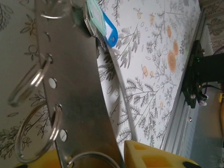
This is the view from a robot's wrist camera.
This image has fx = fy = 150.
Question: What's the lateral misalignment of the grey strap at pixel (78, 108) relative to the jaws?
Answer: Estimate: 1.5 centimetres to the left.

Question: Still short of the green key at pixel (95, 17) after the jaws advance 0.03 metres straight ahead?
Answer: Yes

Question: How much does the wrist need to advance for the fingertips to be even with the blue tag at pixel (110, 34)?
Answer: Around 9.0 centimetres forward.

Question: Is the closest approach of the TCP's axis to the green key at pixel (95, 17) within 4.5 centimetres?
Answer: No

